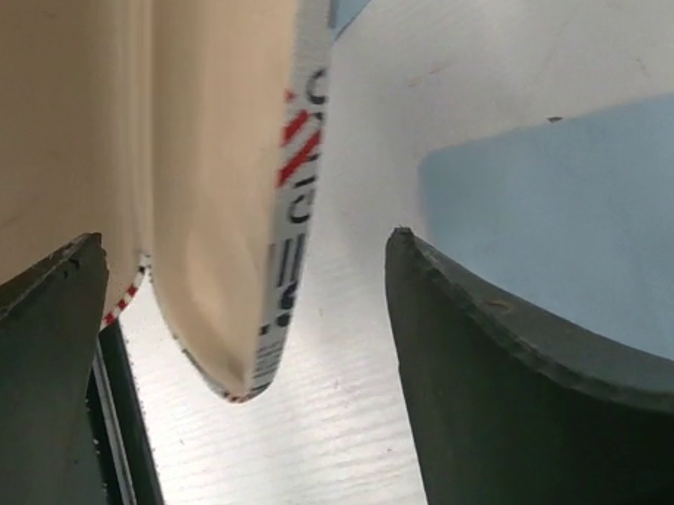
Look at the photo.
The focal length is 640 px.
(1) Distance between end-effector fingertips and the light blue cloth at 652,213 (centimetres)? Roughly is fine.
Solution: 17 centimeters
